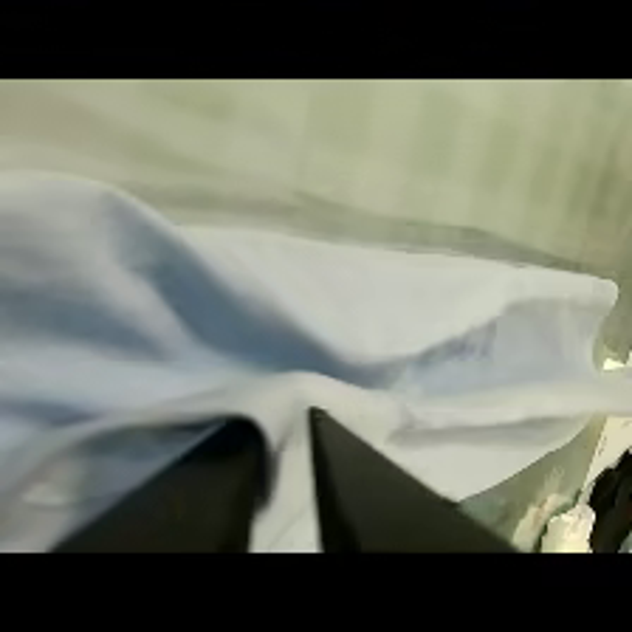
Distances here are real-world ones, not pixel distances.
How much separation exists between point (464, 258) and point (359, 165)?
0.399 feet

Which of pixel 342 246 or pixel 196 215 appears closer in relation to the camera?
pixel 196 215

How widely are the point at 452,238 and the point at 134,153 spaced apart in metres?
0.218

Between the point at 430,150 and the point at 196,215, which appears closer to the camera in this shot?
the point at 196,215

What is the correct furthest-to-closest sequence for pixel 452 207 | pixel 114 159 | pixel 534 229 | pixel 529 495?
pixel 529 495 > pixel 534 229 > pixel 452 207 > pixel 114 159

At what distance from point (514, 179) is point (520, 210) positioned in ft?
0.091

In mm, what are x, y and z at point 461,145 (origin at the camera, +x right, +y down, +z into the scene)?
(87, -95, 354)

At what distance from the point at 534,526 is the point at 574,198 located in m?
0.370

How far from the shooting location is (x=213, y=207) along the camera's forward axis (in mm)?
236

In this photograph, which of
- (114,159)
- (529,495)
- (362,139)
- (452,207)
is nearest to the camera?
(114,159)

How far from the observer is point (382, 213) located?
316 mm

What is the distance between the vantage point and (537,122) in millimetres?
416

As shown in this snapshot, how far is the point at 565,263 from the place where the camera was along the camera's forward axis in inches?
20.81

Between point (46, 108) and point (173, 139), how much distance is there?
0.146 ft

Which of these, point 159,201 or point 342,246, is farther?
point 342,246

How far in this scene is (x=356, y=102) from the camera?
0.912 feet

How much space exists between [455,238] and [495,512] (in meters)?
0.309

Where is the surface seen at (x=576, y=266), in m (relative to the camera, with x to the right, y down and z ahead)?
(0.230, -0.049, 0.553)

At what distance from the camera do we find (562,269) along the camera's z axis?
52.6 cm

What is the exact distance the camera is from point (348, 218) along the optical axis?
298 mm

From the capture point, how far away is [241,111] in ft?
0.764

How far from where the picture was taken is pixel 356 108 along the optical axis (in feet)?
0.916

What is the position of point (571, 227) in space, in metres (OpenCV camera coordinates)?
(0.210, -0.076, 0.515)
